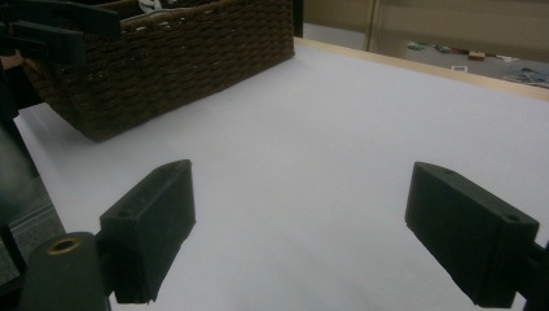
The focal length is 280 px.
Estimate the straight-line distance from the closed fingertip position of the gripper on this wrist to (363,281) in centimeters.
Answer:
12.3

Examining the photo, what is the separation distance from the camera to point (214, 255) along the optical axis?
0.213m

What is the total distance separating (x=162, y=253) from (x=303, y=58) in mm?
502

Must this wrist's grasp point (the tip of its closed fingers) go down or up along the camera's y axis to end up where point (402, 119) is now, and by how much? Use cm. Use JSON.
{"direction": "up", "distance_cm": 5.0}

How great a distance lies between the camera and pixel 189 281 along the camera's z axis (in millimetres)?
198

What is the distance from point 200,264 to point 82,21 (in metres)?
0.250

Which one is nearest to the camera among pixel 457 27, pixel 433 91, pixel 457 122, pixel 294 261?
pixel 294 261

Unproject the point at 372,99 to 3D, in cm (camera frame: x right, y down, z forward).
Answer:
(13.6, -7.8, 38.7)

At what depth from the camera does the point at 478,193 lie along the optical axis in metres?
0.073

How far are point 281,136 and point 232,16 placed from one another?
8.18 inches

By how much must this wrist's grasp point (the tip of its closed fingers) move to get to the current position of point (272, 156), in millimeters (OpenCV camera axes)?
(-10, -6, 192)

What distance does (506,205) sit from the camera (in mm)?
68

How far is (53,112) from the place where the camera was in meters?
0.419

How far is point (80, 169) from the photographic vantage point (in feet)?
1.010

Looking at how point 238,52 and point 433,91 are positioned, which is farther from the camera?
point 238,52

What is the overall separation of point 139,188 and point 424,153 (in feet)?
0.939

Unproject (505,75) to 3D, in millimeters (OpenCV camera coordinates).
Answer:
(1442, -496, 1738)

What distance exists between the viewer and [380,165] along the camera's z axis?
0.923 ft

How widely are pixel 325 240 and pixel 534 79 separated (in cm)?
215.3

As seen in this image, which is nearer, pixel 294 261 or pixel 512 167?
pixel 294 261

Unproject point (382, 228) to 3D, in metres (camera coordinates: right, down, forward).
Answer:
(0.086, 0.058, 0.223)

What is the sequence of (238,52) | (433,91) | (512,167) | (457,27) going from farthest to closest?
(457,27) → (238,52) → (433,91) → (512,167)

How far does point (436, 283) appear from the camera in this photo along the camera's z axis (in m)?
0.186

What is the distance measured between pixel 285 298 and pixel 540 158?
11.06 inches

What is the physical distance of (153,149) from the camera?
1.071ft

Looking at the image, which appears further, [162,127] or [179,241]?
[162,127]

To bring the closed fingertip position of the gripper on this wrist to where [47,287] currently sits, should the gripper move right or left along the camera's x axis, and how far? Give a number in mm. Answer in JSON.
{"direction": "left", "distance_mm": 49}
